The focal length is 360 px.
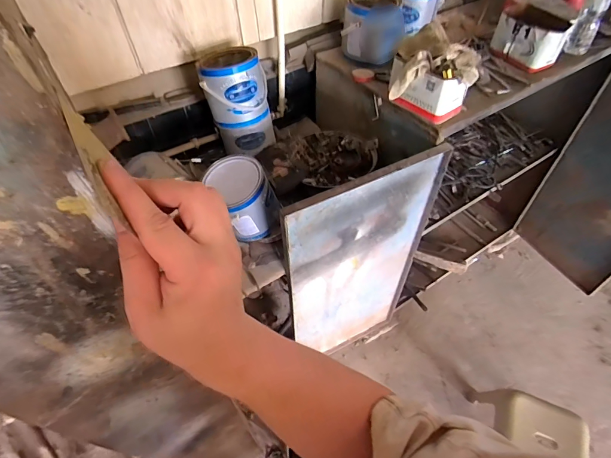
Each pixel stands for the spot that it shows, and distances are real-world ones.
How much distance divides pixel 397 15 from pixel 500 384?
4.902 feet

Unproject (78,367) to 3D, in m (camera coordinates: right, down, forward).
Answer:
(-0.225, 0.137, 0.356)

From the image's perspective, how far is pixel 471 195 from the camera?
144.7 cm

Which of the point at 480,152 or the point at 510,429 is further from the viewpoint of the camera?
the point at 480,152

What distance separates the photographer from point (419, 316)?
1.67m

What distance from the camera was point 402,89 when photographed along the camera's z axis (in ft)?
2.84

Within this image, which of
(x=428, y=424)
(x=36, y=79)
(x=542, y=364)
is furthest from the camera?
(x=542, y=364)

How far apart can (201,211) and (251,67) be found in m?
0.77

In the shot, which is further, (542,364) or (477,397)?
(542,364)

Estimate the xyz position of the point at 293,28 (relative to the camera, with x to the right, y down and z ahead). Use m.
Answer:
(-0.035, -0.605, 1.091)

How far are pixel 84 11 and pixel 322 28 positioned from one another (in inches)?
28.49

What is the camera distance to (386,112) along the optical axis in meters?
0.97

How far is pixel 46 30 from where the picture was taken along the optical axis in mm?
775

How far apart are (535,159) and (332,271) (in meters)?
1.15

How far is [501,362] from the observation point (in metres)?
1.61

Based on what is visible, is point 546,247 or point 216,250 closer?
point 216,250

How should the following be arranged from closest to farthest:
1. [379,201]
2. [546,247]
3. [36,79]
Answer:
[36,79] → [379,201] → [546,247]

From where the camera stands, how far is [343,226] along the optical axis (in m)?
0.91

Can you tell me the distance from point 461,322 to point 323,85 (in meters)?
1.30

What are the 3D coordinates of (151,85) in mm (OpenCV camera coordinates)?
(-453, -421, 1061)

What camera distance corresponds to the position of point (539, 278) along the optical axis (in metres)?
1.85

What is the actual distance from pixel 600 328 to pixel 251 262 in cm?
178.4

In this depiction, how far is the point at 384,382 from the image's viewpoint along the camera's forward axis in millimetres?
1554
